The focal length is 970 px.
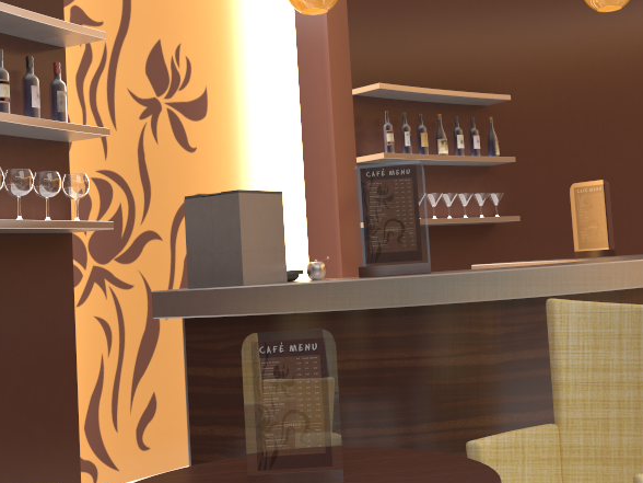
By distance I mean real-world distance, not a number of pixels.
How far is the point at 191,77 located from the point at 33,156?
2.03 m

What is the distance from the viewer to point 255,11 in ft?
22.0

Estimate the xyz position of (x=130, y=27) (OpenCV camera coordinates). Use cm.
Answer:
(-115, -129, 587)

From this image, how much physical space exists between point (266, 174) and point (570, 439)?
429 centimetres

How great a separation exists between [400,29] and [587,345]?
4275mm

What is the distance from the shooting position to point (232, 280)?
3.50m

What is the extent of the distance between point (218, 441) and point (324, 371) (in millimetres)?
1415

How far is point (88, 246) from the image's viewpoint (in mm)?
5563

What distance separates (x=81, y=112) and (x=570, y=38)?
12.9ft

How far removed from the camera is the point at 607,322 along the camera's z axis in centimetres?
268

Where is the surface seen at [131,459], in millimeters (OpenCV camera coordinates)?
(-1079, 1238, 5718)

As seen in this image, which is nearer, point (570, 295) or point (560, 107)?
point (570, 295)

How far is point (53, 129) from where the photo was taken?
164 inches

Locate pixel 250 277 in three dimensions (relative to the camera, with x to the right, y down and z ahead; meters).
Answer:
(-0.25, 0.13, 3.50)

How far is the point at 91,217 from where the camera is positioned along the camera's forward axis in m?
5.59

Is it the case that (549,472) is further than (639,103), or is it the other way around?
(639,103)

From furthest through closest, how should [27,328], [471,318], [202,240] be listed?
1. [27,328]
2. [202,240]
3. [471,318]

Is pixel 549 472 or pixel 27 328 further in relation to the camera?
pixel 27 328

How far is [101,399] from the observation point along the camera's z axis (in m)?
5.58

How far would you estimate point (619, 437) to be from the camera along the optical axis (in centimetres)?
264

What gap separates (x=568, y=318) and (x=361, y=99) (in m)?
3.80

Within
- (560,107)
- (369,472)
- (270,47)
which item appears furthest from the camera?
(560,107)

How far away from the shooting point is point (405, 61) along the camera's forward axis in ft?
21.6
